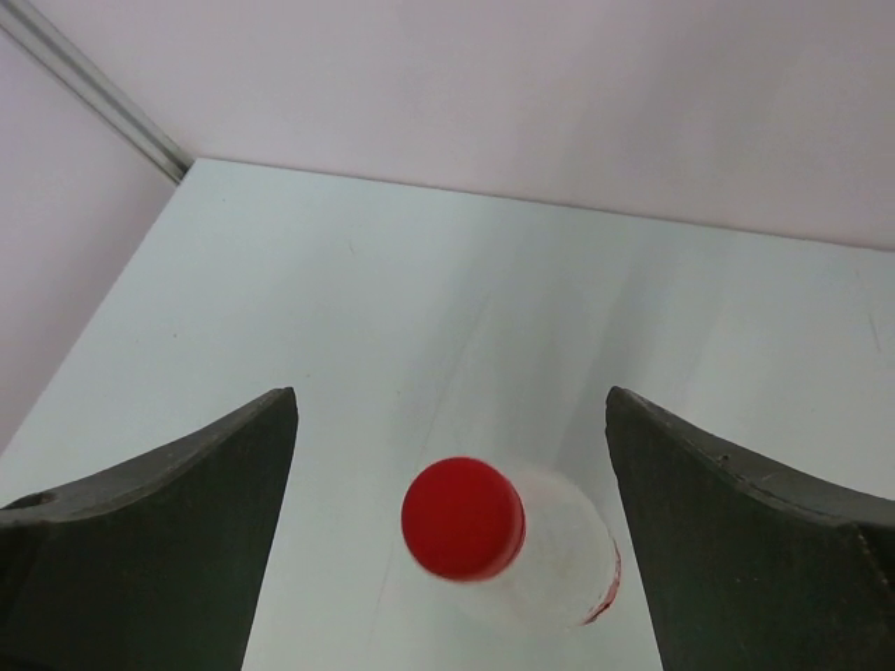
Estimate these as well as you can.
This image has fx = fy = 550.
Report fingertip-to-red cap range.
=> around 0.030 m
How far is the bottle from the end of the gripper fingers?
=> around 0.037 m
